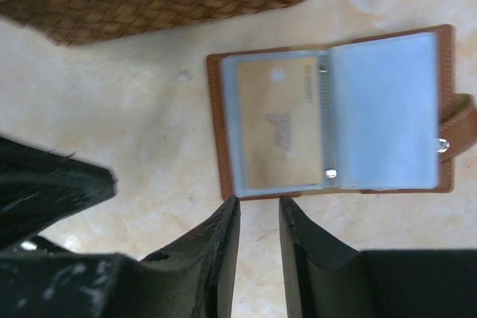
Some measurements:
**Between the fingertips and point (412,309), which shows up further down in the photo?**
point (412,309)

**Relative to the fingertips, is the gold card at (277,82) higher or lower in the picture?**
higher

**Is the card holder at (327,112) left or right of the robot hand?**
right

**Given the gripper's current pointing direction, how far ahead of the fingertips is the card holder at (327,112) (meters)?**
0.072 m

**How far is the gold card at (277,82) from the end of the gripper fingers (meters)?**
0.087 m

